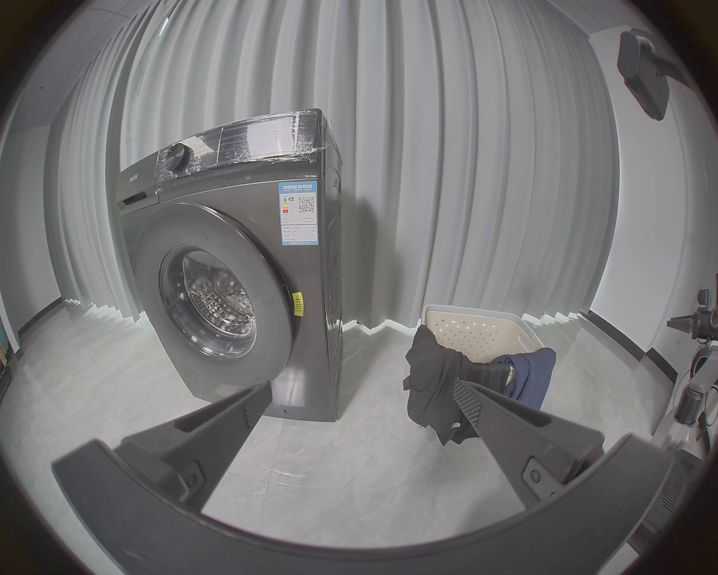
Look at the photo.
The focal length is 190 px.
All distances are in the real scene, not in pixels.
How far does point [288, 195] sit from point [304, 199]? 2.8 cm.
Based on this photo, what's the distance between point [347, 452] and point [481, 130]? 145.1 cm.
Taking depth into account, what's the distance between point [254, 278] and point [315, 451]? 55.6 cm.
In this image, which is closer: point [481, 130] or point [254, 278]? Point [254, 278].
